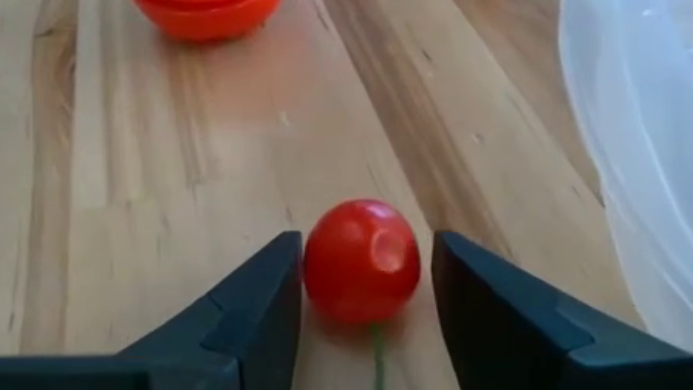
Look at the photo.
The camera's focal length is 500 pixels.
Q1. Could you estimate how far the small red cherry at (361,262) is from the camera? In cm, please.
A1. 9.9 centimetres

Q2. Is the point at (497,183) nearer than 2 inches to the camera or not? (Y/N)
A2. N

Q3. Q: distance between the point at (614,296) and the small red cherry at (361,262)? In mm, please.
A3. 61 millimetres

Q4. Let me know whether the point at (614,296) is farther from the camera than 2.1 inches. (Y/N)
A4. Y

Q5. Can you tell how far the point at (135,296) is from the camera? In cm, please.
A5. 11.7 centimetres

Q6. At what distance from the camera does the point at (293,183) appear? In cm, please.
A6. 13.5 centimetres

